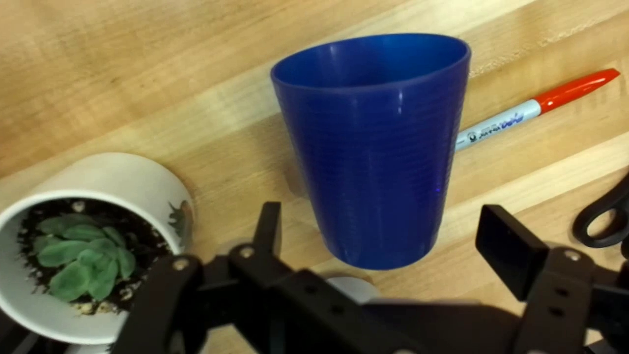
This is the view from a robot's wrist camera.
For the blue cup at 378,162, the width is 67mm.
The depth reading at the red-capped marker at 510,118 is 211mm.
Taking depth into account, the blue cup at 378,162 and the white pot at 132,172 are 120mm apart.
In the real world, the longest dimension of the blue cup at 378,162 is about 109mm.
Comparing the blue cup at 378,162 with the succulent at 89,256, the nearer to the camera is the blue cup.
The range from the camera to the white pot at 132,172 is 176mm.
